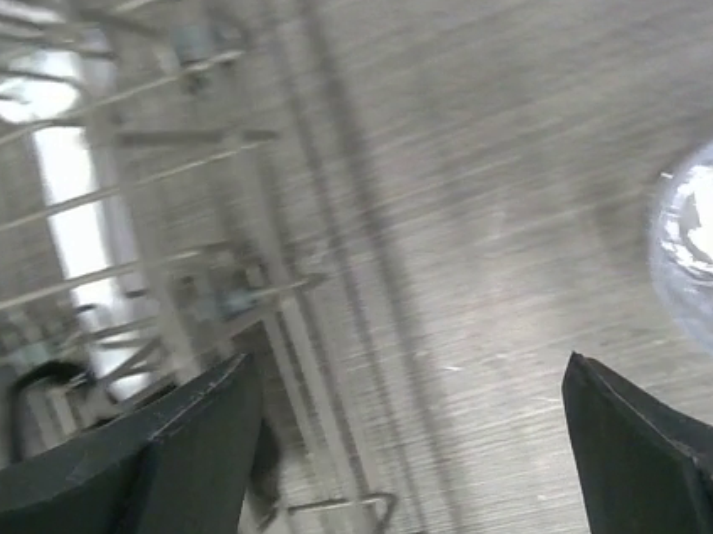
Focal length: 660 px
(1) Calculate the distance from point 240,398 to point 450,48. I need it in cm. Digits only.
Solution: 22.1
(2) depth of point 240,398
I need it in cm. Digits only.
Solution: 13.4
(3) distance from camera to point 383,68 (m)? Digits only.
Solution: 0.313
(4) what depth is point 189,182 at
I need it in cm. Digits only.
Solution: 35.0
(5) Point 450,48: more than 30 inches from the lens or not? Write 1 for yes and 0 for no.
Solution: 0
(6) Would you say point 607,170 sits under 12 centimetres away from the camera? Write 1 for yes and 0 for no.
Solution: 0
